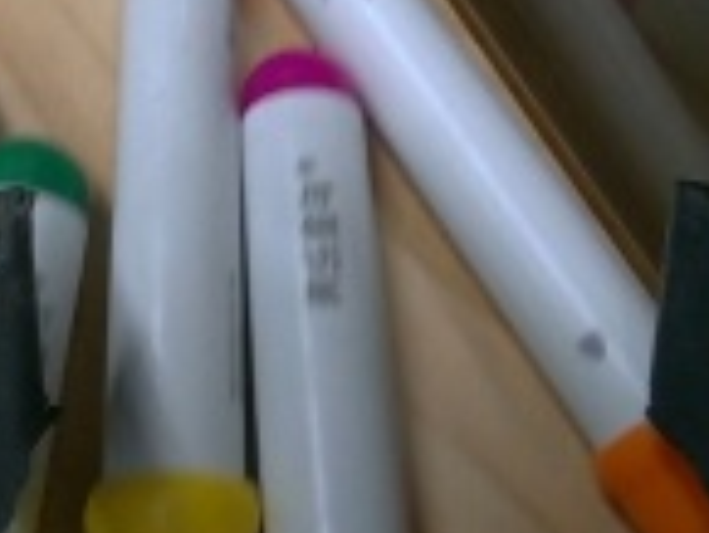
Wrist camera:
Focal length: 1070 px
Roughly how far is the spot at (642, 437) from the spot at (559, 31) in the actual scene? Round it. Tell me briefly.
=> Looks like 2 inches.
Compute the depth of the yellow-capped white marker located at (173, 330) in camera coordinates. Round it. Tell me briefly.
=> It's about 4 inches away.
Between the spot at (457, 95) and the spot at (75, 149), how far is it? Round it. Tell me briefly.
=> Around 2 inches, point to point.
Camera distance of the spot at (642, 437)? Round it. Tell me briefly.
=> The depth is 5 inches.
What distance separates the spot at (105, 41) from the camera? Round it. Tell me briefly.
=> 6 inches or so.
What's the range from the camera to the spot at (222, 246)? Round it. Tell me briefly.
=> About 5 inches from the camera.
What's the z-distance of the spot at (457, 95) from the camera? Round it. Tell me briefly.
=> Depth: 5 inches.
